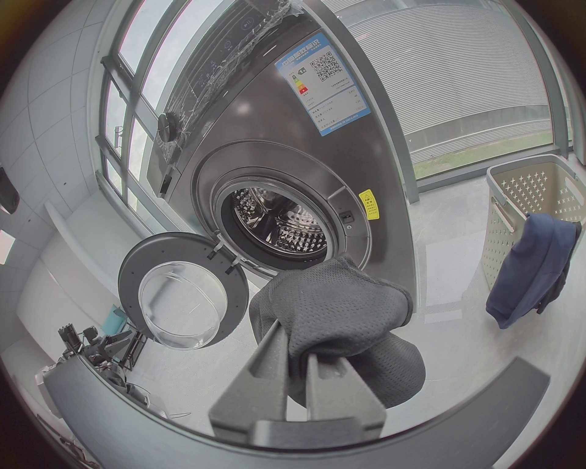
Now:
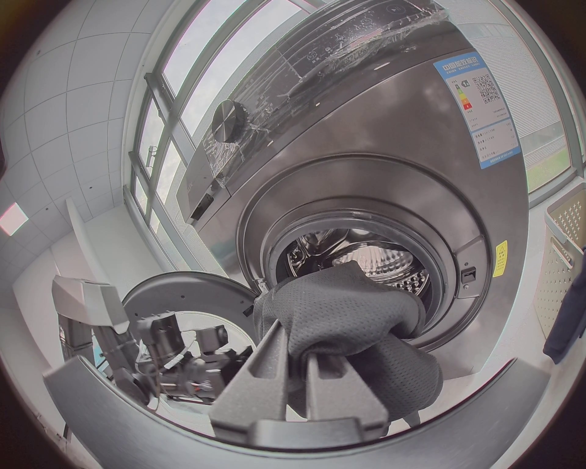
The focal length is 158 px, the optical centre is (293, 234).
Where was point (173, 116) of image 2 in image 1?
[134, 93]
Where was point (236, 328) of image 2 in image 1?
[207, 271]
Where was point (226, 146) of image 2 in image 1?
[169, 143]
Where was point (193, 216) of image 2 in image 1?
[161, 191]
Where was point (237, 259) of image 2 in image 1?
[197, 218]
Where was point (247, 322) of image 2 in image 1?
[212, 265]
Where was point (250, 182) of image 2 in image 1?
[190, 165]
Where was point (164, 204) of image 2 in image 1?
[138, 180]
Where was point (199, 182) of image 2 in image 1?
[159, 167]
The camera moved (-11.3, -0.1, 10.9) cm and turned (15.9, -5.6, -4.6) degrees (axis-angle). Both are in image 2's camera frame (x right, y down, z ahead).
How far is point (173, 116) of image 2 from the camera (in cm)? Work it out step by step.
In image 1: (134, 93)
Lens distortion: too large to triangulate
Depth ≈ 112.9 cm
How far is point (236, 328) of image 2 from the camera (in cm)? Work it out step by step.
In image 1: (207, 271)
Lens distortion: too large to triangulate
Depth ≈ 31.6 cm
